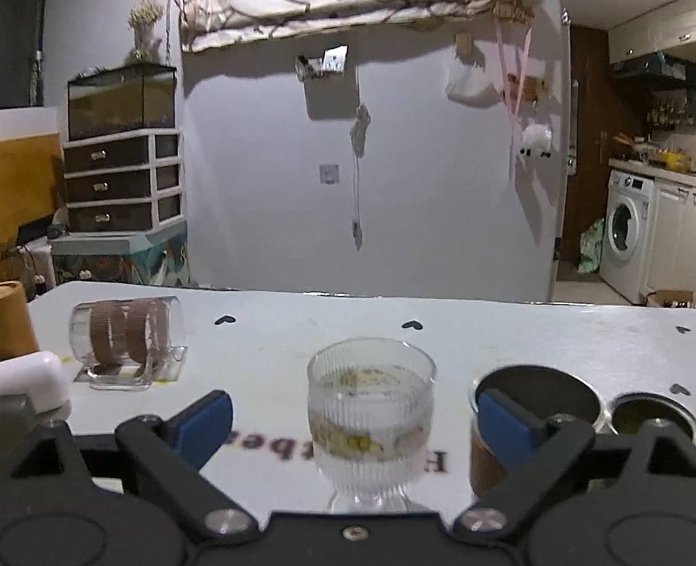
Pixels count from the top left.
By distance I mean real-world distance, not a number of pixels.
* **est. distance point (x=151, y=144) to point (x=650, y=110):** 349 centimeters
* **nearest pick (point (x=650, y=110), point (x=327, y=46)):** Point (x=327, y=46)
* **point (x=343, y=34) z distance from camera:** 108 centimeters
